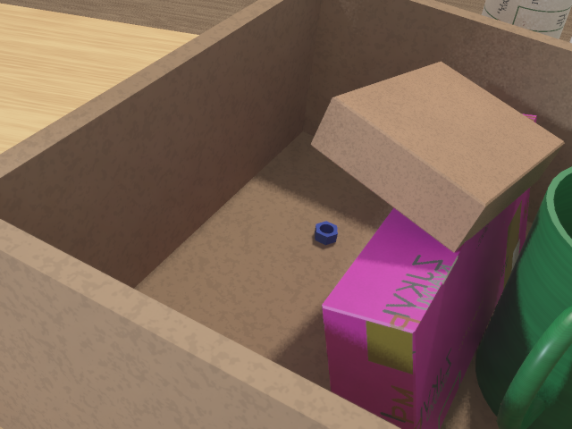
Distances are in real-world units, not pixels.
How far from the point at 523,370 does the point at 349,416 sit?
105 millimetres

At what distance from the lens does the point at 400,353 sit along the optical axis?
0.867 ft

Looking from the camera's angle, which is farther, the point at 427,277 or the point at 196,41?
the point at 196,41

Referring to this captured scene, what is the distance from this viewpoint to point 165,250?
0.396 metres

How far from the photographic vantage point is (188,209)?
401 mm

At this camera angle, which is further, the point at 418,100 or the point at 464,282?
the point at 418,100

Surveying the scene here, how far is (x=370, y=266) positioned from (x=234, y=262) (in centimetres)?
13.1

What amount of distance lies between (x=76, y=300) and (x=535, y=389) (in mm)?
172

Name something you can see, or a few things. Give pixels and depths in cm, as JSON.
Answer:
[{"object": "box", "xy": [416, 315], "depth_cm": 26.2}]

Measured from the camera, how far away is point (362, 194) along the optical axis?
1.527ft

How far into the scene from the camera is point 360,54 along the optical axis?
0.459 metres

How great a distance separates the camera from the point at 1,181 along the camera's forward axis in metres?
0.258

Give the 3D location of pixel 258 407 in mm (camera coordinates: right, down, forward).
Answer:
(-8, 55, 203)

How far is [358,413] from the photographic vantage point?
19.6 centimetres

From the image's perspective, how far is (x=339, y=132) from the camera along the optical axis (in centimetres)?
30.6

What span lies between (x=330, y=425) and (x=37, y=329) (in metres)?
0.113

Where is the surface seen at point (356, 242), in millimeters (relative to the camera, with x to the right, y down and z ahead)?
(42, 17, 428)

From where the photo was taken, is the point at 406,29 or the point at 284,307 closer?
the point at 284,307
